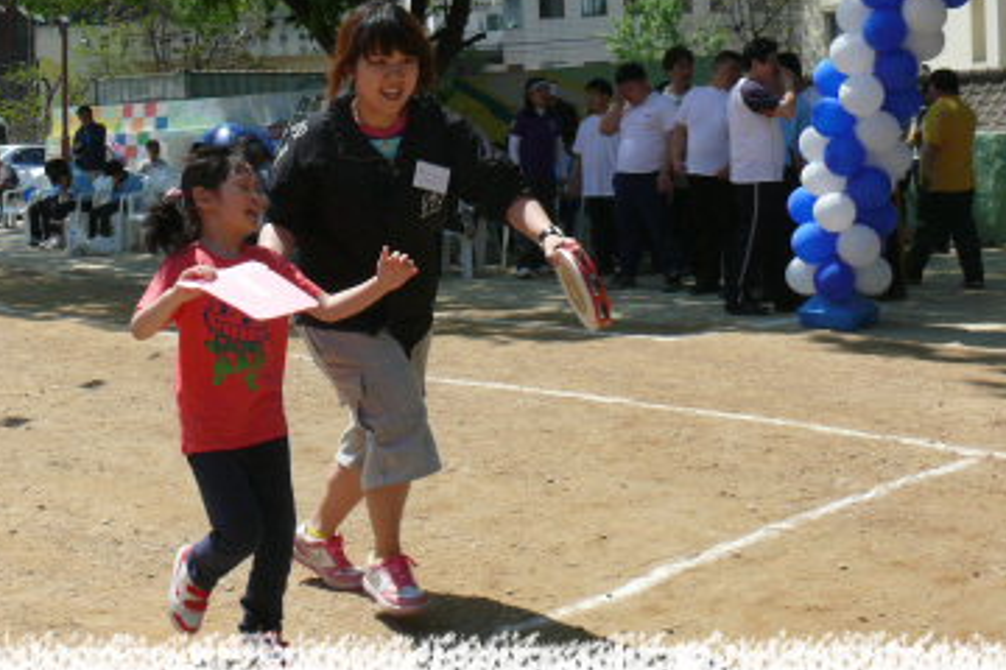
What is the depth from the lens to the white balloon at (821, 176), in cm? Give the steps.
Opposite edges: (800, 179), (847, 179)
Real span parallel to the image plane ≈ 30.7 cm
Span in pixels = 847 - 800 = 47 px
Focal length ≈ 1400 px
Depth = focal length × real span / span in pixels = 1400 × 30.7 / 47 = 914.5 cm
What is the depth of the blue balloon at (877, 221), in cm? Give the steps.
Opposite edges: (856, 219), (899, 219)
Real span parallel to the image plane ≈ 28.3 cm
Span in pixels = 899 - 856 = 43 px
Depth = focal length × real span / span in pixels = 1400 × 28.3 / 43 = 921.4 cm
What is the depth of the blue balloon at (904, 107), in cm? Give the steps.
Opposite edges: (882, 105), (921, 104)
Real span parallel to the image plane ≈ 25.4 cm
Span in pixels = √((921 - 882)² + (105 - 104)²) = 39 px
Depth = focal length × real span / span in pixels = 1400 × 25.4 / 39 = 911.8 cm
